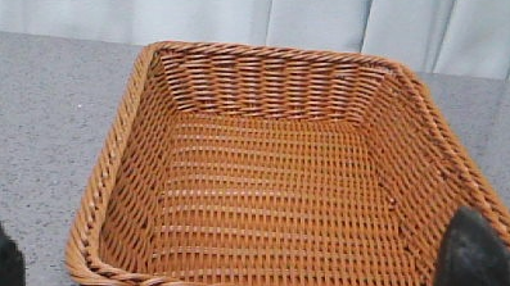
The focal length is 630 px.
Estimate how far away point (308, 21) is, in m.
0.740
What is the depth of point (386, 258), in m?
0.412
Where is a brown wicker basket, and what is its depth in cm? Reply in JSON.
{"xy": [275, 191], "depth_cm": 47.1}
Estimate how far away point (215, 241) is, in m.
0.406
